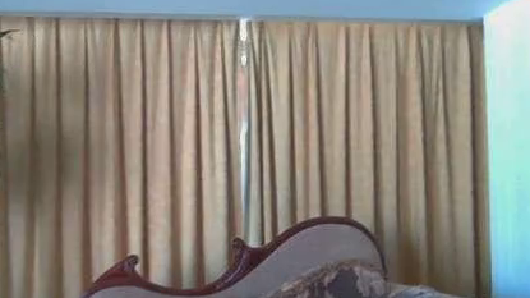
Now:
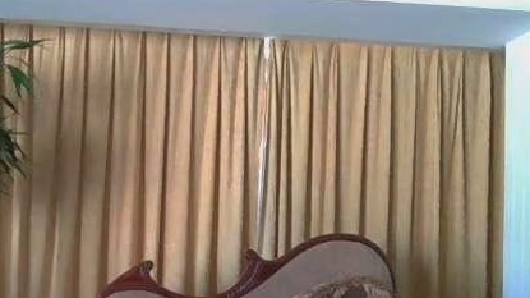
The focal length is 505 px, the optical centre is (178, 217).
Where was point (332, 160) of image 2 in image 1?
[315, 142]
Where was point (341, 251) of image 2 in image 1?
[329, 234]
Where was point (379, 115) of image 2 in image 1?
[360, 94]
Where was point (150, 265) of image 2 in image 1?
[134, 259]
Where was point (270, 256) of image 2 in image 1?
[257, 243]
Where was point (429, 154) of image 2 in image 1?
[412, 131]
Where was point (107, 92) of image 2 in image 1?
[81, 83]
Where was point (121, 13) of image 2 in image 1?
out of view
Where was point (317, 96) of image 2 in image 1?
[296, 77]
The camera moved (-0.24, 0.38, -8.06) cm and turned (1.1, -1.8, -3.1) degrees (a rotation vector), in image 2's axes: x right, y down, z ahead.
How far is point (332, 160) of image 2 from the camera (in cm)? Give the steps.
Same point in image 1: (315, 142)
Lens distortion: small
Corrected for the turn = (315, 142) rotated by (-1.1, 1.8, 3.1) degrees = (335, 159)
Parallax in x = 335 - 332 = 3 px, too small to triangulate
Depth by eye: about 335.8 cm
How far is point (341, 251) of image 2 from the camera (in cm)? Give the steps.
Same point in image 1: (329, 234)
Lens distortion: small
Corrected for the turn = (329, 234) rotated by (-1.1, 1.8, 3.1) degrees = (345, 253)
Parallax in x = 345 - 341 = 4 px, too small to triangulate
Depth by eye: about 274.0 cm
